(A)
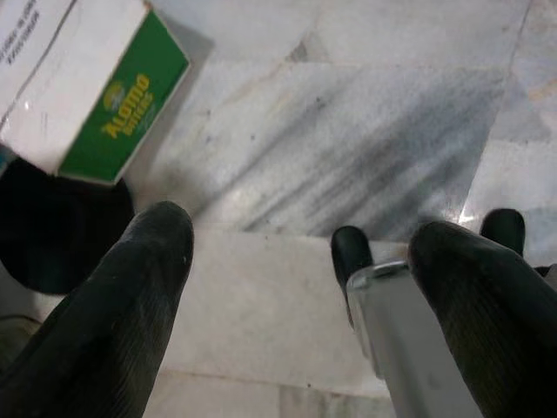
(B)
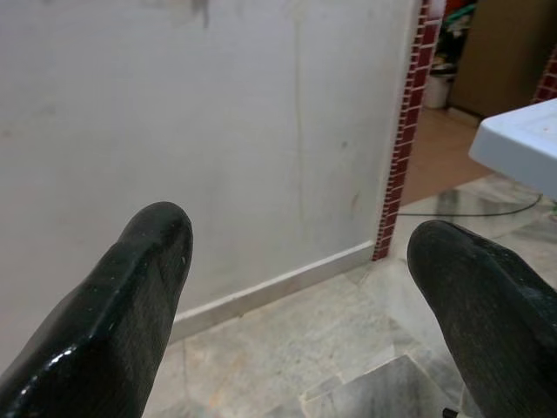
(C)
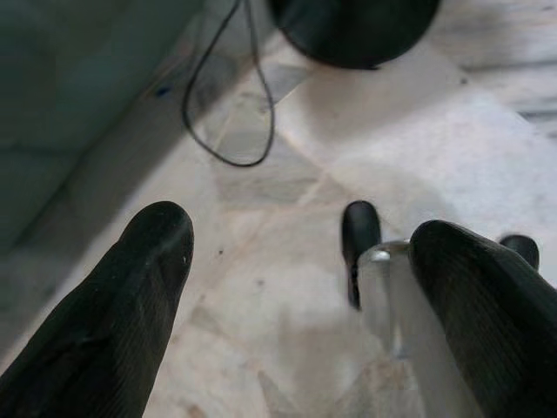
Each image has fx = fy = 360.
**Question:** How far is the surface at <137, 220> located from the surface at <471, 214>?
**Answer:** 63.4 centimetres

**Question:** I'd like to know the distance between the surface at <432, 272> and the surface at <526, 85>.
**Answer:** 68.1 centimetres

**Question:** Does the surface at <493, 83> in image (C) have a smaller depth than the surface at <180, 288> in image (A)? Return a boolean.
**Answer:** False

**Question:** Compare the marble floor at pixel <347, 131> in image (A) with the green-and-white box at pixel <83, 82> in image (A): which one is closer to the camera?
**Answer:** The green-and-white box

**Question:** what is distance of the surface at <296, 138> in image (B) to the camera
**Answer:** 86.7 centimetres

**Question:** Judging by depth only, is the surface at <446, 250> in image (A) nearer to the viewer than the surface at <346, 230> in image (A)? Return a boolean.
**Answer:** True

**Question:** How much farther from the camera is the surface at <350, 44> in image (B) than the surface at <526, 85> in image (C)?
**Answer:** 20.9 centimetres

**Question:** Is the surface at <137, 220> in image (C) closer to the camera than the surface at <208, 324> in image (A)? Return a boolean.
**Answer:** True

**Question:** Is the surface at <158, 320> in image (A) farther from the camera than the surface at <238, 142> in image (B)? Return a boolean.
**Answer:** False

